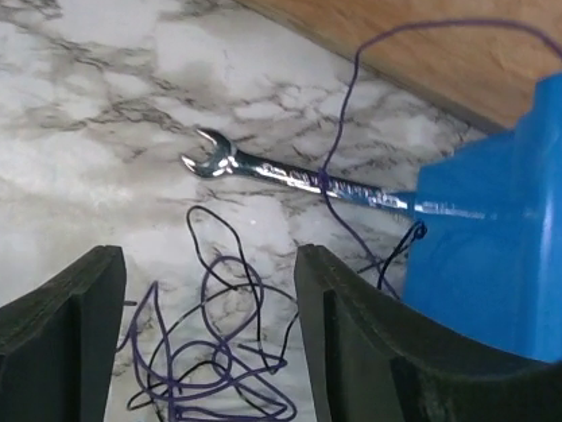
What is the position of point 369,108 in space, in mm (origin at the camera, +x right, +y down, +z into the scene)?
(45, -53, 277)

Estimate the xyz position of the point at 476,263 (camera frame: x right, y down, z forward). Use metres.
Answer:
(0.072, 0.019, 0.203)

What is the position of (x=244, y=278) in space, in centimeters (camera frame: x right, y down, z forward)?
(-1.8, 3.3, 25.8)

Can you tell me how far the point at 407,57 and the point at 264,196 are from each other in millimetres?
100

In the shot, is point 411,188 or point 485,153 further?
point 411,188

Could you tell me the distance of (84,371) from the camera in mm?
105

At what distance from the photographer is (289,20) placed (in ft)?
0.865

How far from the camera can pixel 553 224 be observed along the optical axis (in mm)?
160

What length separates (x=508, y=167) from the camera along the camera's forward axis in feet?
0.631

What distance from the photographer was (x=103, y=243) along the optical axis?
9.68 inches

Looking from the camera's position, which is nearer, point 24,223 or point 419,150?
point 24,223

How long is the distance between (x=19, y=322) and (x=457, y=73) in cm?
24.6

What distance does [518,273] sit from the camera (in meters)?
0.167

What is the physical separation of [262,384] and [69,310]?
0.175 m

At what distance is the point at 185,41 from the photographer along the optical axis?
26.0cm

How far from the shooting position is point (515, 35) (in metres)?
0.282

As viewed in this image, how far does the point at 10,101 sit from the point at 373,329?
8.79 inches

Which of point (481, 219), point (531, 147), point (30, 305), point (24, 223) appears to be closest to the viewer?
point (30, 305)

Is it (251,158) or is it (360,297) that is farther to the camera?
(251,158)

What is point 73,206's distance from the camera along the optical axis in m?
0.244

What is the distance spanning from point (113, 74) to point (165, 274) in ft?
0.331

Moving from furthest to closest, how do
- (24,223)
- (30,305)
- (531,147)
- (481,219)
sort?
(24,223) > (481,219) > (531,147) > (30,305)

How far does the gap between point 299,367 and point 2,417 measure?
203 mm
